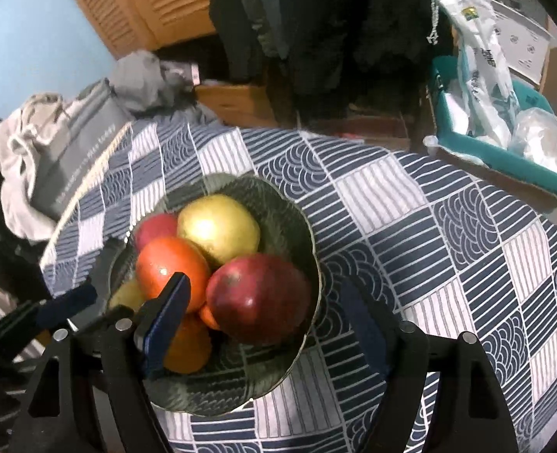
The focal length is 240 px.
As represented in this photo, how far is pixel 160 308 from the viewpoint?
0.08m

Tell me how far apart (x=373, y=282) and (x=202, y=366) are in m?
0.17

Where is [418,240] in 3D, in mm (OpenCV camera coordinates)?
(128, 14, 191)

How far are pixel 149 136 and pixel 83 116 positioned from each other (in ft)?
0.67

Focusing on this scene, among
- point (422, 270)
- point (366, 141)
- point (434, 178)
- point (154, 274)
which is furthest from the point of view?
point (366, 141)

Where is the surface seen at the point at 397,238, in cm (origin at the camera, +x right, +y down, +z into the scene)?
(10.8, 1.2, 19.6)

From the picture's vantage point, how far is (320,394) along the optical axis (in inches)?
5.96

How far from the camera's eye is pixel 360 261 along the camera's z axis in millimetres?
199

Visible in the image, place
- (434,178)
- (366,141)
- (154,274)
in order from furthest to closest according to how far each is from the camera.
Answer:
1. (366,141)
2. (434,178)
3. (154,274)

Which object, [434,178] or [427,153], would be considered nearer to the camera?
[434,178]

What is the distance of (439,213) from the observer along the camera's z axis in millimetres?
195

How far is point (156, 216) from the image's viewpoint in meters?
0.23

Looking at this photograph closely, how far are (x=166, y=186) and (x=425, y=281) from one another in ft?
1.18

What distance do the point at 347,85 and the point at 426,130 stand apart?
0.28 m

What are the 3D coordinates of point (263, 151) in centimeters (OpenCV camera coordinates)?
(-1.8, -9.5, 29.3)

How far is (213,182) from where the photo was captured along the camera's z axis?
26.2 cm

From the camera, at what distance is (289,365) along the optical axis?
0.14 meters

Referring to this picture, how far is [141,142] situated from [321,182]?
360mm

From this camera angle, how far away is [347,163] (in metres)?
0.24

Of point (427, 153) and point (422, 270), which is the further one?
point (427, 153)

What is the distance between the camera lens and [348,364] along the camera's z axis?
6.24 inches

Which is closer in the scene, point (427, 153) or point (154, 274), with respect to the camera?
point (154, 274)

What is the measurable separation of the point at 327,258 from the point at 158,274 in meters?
0.14
